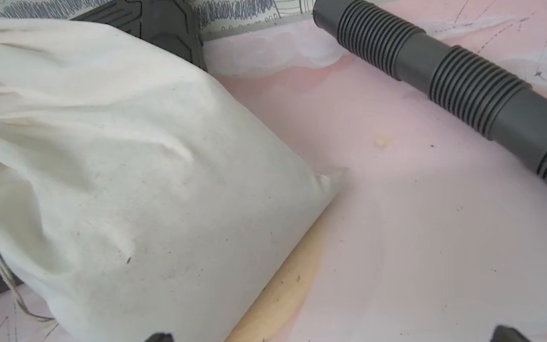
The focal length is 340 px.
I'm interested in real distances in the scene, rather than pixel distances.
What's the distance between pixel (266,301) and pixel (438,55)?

about 220 mm

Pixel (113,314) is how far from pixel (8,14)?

about 497 mm

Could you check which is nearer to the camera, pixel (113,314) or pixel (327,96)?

pixel (113,314)

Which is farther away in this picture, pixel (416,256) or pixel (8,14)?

pixel (8,14)

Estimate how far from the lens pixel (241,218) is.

about 208 mm

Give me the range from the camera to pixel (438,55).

about 251 mm

